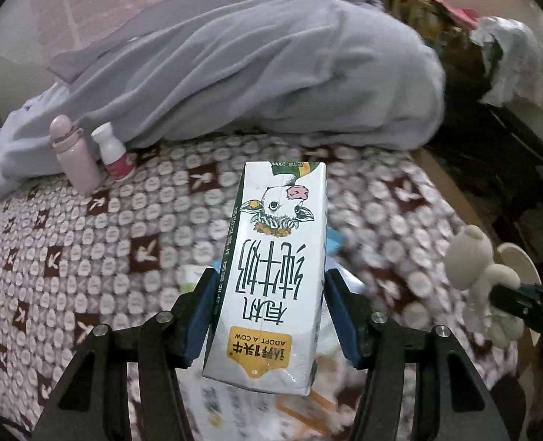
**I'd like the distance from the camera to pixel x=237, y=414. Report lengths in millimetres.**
157 mm.

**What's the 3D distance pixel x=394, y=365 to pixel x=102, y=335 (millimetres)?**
99 mm.

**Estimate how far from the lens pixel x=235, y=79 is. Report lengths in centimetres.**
26.2 cm.

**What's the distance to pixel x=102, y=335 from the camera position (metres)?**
0.058 m.

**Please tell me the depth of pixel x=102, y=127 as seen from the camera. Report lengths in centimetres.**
28.3 cm.

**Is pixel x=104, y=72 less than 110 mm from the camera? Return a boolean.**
False

